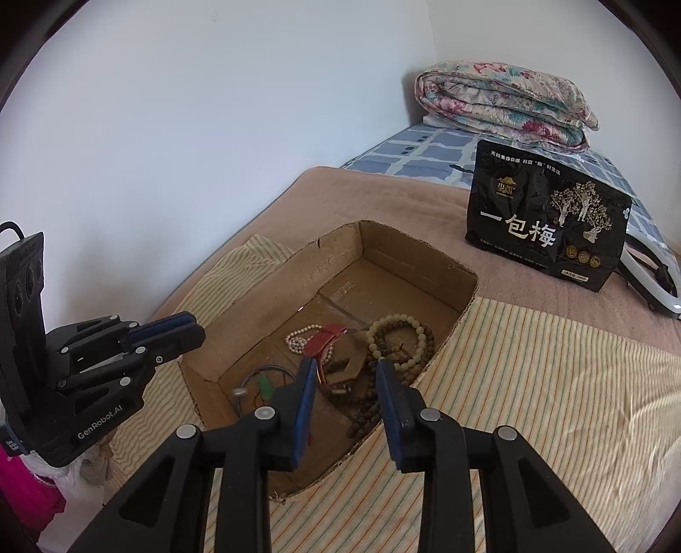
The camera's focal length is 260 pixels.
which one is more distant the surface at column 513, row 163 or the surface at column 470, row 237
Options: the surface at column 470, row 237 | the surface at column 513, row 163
the surface at column 470, row 237
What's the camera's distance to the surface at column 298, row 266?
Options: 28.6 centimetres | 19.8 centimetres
28.6 centimetres
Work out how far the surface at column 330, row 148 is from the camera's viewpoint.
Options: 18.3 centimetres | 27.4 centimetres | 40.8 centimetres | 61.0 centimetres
61.0 centimetres
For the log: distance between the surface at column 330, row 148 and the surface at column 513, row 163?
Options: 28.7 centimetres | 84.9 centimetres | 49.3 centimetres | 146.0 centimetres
49.3 centimetres
